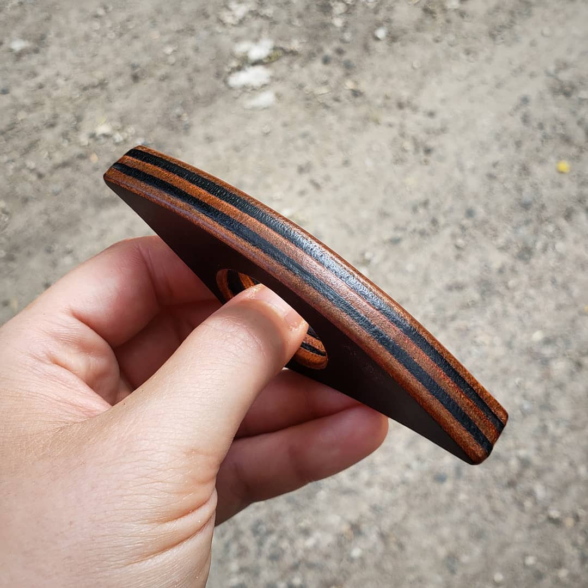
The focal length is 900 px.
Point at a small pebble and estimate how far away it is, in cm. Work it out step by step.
Location: (250, 78)
Edge pixels: (227, 81), (270, 74)
Size in the image = sqrt((270 - 227)^2 + (81 - 74)^2) = 44 px
Actual size ≈ 3.5 cm
Depth = focal length * actual size / size in the image = 900 * 3.5 / 44 = 71.6 cm
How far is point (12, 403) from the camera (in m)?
0.39
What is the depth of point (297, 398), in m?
0.50
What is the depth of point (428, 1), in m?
0.74
